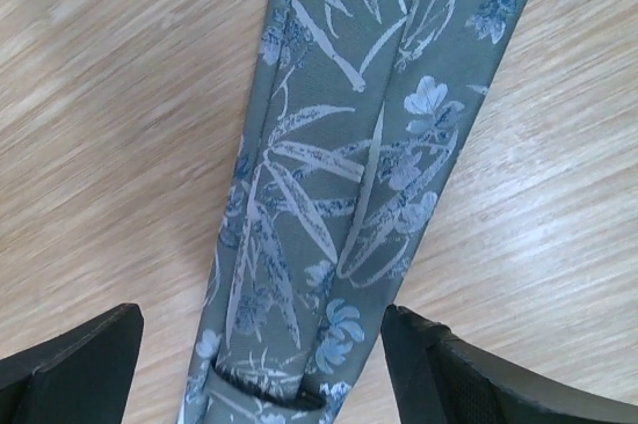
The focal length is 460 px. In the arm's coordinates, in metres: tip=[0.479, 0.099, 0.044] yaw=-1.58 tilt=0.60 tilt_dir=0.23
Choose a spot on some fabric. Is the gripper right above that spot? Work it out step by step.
Fabric: at (374, 78)
Where the gripper would land: (264, 308)
Gap right in the image ≈ 0.032 m
Gap up in the image ≈ 0.074 m
Image right, in the arm's axes = (cos(yaw), sin(yaw)) = (cos(-1.58), sin(-1.58)) = (-0.009, -1.000)
Image up, in the arm's axes = (-sin(yaw), cos(yaw)) = (1.000, -0.009)
Move = gap right × image right + gap up × image up = 0.032 × (-0.009, -1.000) + 0.074 × (1.000, -0.009) = (0.074, -0.033) m
Goal = tip + move = (0.479, 0.099) + (0.074, -0.033) = (0.553, 0.066) m
Length of the move = √(0.074² + (-0.033)²) = 0.081 m
Lined up (within 0.02 m)? 0.081 ≥ 0.02, so no
